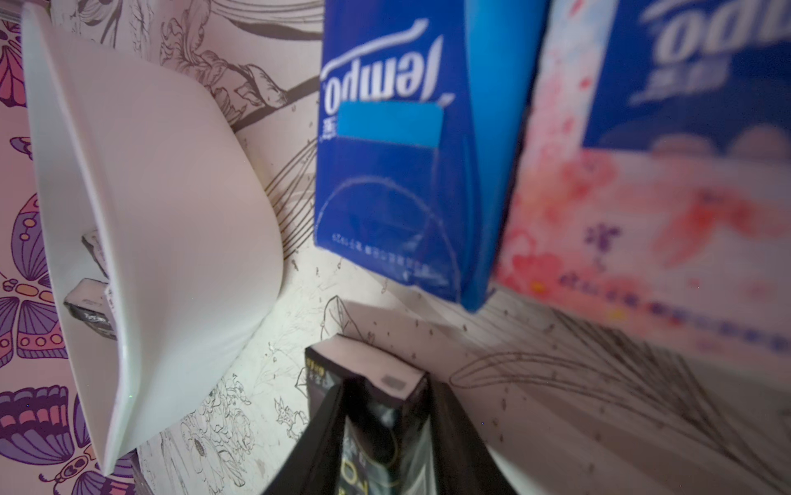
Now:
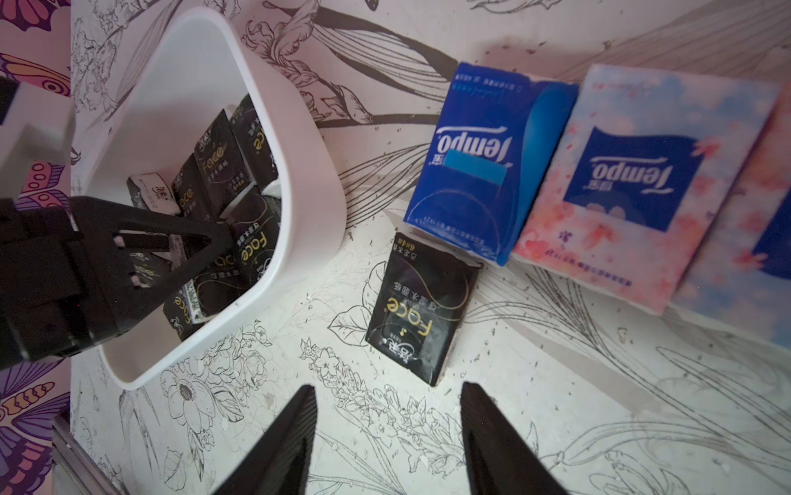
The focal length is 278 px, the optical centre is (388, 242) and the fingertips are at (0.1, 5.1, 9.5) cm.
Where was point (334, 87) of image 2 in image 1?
[243, 70]
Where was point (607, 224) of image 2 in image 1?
[729, 187]
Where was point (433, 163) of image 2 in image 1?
[325, 138]
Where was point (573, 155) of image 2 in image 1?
[591, 23]
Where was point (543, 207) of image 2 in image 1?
[536, 175]
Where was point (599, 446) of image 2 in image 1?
out of view
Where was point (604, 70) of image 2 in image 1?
out of view
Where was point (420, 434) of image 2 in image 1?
out of view
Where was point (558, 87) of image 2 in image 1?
out of view
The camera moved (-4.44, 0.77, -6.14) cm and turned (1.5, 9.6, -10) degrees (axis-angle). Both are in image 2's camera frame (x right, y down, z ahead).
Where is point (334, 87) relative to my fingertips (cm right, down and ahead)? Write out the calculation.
Match in image 1: (243, 70)
Lens distortion: small
Corrected for the turn = (243, 70) rotated by (-1.5, -9.6, 10) degrees = (217, 35)
Shift in x = 217 - 334 = -117 px
Pixels from centre = 217 - 388 = -171 px
Depth = (focal length × move right - pixels from centre × move ahead) / shift = (278 × (-4.44) - (-171) × (-6.14)) / (-117) = (-1234.32 - 1049.94) / (-117) = -2284.26 / (-117) = 19.5 cm
Right of the camera ≈ -3.8 cm
Down from the camera ≈ -10.1 cm
Offset = (right, down, depth) - fingertips = (-3.8, -10.1, 19.5) - (0.1, 5.1, 9.5) = (-3.9, -15.2, 10.0) cm
Between the fingers? no
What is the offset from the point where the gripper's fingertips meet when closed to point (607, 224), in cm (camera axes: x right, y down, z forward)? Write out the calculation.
Match in image 1: (729, 187)
Lens distortion: small
Corrected for the turn = (729, 187) rotated by (-1.5, -9.6, 10) degrees = (634, 249)
Shift in x = 634 - 607 = 27 px
Pixels from centre = 634 - 388 = 246 px
Depth = (focal length × move right - pixels from centre × move ahead) / shift = (278 × (-4.44) - 246 × (-6.14)) / 27 = (-1234.32 - (-1510.44)) / 27 = 276.12 / 27 = 10.2 cm
Right of the camera = (x - centre x) × depth / focal length = (607 - 388) × 10.2 / 278 = 8.0 cm
Down from the camera = (y - centre y) × depth / focal length = (224 - 242) × 10.2 / 278 = -0.7 cm
Offset = (right, down, depth) - fingertips = (8.0, -0.7, 10.2) - (0.1, 5.1, 9.5) = (7.9, -5.8, 0.7) cm
Between the fingers? no
